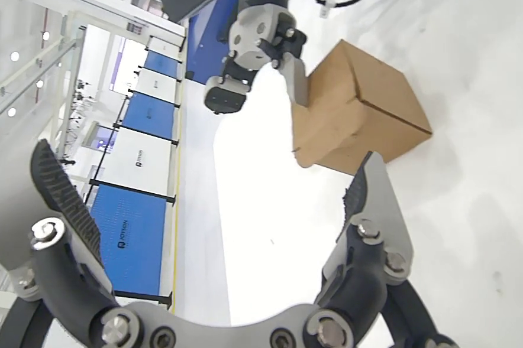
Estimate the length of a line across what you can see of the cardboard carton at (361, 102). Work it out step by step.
Real size ≈ 11.6 cm
Endpoints: (293, 139), (405, 79)
Apparent size = √((405 - 293)² + (139 - 79)²) = 127 px
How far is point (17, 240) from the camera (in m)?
0.073
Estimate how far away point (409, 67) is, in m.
0.272
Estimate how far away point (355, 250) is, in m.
0.080
